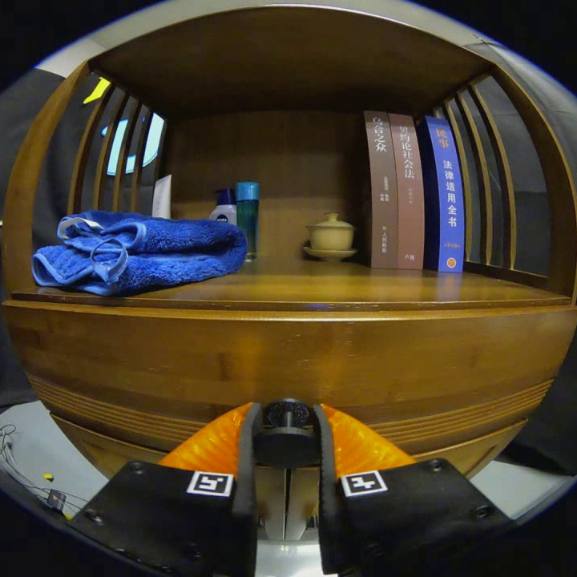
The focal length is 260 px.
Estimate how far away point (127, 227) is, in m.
0.172
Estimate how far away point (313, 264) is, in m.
0.349
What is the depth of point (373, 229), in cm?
31.1
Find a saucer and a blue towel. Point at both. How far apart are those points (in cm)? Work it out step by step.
Saucer: at (332, 255), depth ≈ 38.7 cm
Blue towel: at (121, 263), depth ≈ 13.2 cm
Gap in the image plane ≈ 17.2 cm
Depth gap = 38.7 - 13.2 = 25.5 cm
Total distance = √(gap in the image plane² + depth gap²) = √(17.2² + 25.5²) = 30.8 cm
